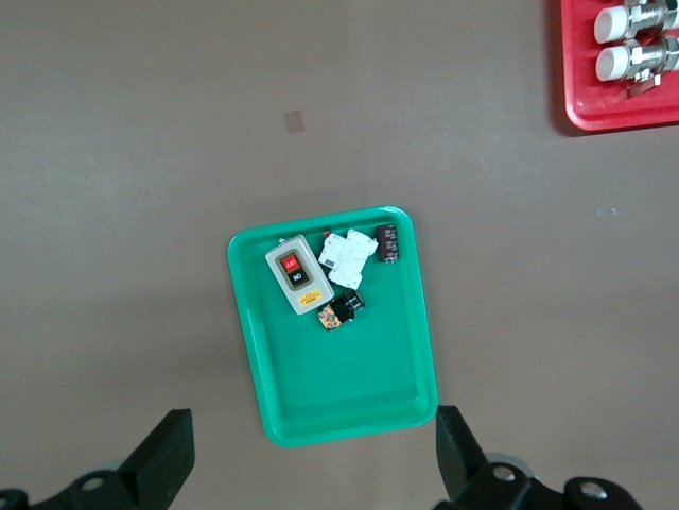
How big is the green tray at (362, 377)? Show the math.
Actual size ≈ 33.0 cm
Edge pixels: (316, 217), (354, 435)
Size in the image = √((354 - 316)² + (435 - 217)²) = 221 px
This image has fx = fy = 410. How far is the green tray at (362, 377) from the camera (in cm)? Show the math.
Depth = focal length × actual size / size in the image = 410 × 33.0 / 221 = 61.2 cm
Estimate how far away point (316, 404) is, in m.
0.635
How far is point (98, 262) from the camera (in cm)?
59.9
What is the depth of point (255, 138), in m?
0.578
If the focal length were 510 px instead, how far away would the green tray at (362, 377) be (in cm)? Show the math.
Depth = focal length × actual size / size in the image = 510 × 33.0 / 221 = 76.2 cm
